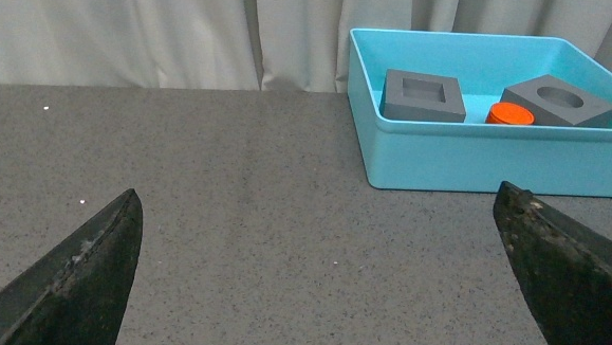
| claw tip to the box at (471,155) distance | 40.6 centimetres |
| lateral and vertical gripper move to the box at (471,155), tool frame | right: 20.4 centimetres, then down: 19.0 centimetres |
